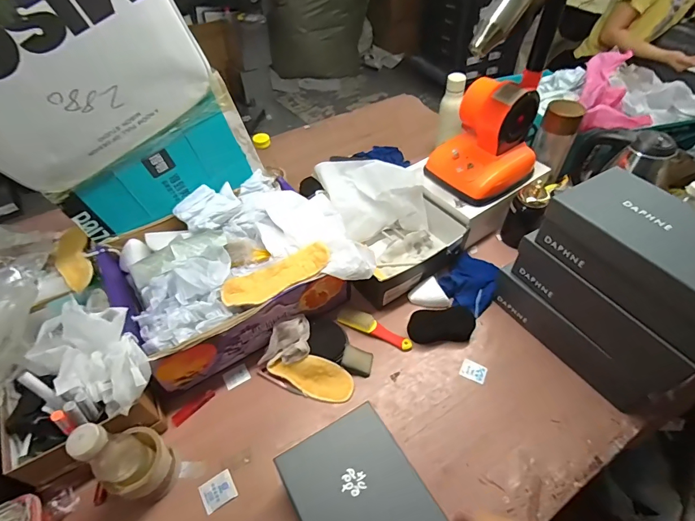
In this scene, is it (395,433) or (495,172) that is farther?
(495,172)

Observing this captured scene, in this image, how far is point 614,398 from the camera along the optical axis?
26.84 inches

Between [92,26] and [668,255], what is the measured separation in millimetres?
863

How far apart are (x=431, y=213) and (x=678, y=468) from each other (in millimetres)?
892

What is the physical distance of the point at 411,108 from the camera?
131.2 cm

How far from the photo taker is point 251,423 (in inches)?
26.57

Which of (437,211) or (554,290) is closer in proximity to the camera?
(554,290)

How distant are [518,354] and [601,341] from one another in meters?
0.14

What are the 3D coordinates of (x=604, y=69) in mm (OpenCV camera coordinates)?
(639, -473, 967)

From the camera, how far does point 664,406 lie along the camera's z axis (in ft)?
2.25

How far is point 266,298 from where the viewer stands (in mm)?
671

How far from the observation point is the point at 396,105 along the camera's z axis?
1310mm

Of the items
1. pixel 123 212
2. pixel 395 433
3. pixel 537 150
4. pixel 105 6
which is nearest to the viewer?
pixel 105 6

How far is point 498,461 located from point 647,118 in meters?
0.83

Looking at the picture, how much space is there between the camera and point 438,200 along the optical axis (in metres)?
0.89

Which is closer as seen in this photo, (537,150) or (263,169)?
(263,169)

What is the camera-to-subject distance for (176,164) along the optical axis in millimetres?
763

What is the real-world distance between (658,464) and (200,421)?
1.05m

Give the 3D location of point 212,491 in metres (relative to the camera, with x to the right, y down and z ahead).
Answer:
(-0.210, 0.358, 0.605)

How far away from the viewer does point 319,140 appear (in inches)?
51.37

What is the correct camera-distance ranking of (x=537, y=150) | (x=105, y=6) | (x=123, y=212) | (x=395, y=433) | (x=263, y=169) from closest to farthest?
(x=105, y=6), (x=395, y=433), (x=123, y=212), (x=263, y=169), (x=537, y=150)

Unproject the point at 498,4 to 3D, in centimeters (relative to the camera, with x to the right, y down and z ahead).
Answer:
(24.2, -41.1, 62.7)

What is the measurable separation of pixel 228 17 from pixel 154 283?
2348mm
